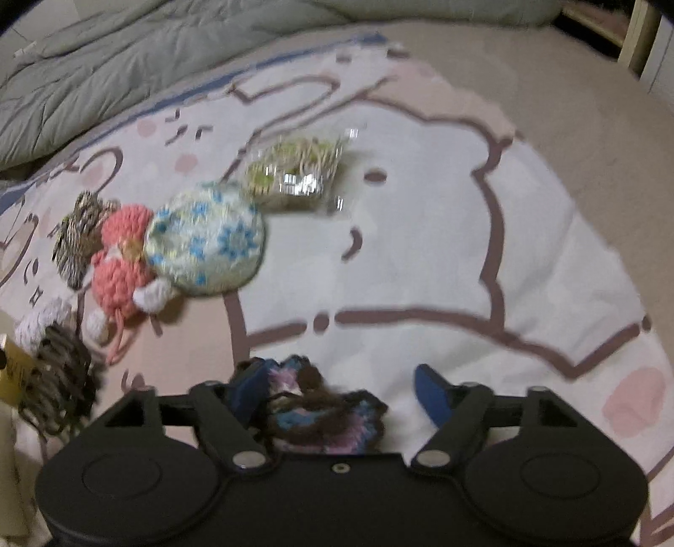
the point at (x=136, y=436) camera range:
5.5 centimetres.
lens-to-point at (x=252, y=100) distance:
34.0 centimetres.
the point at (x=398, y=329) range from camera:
19.3 centimetres.
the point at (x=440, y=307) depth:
19.6 centimetres.
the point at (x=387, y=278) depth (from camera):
20.9 centimetres.
